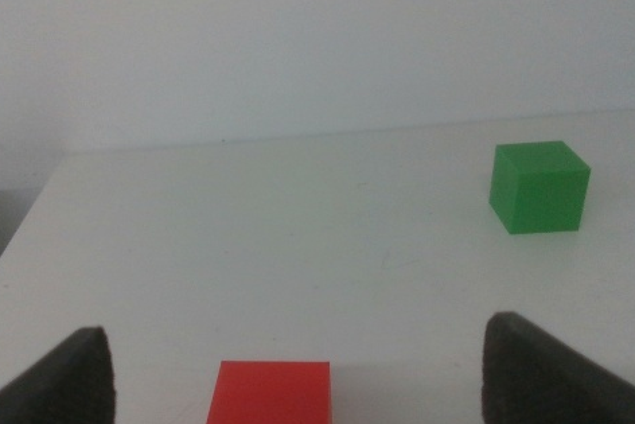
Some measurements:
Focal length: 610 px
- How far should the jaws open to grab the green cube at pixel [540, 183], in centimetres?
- about 7 cm
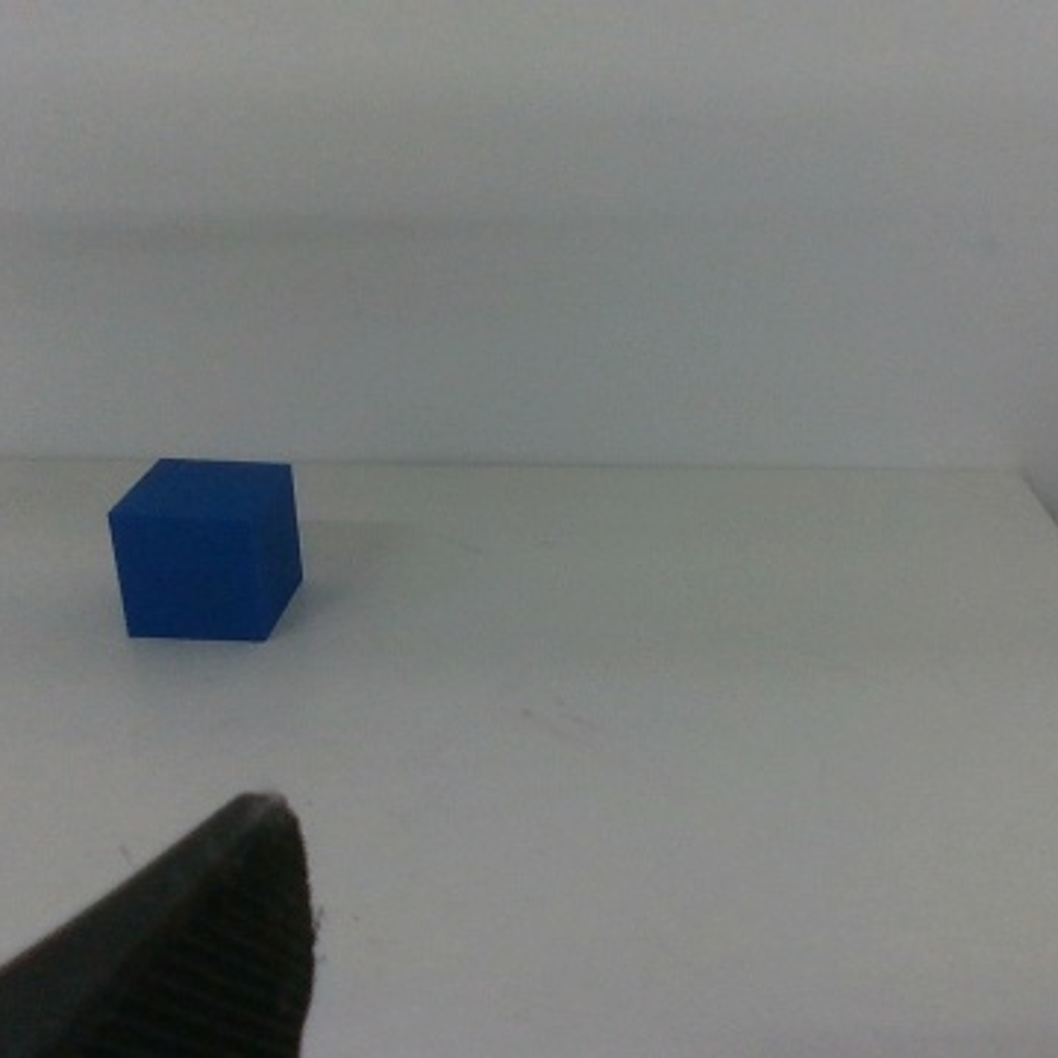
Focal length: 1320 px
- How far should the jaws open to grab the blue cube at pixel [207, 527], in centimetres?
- about 7 cm
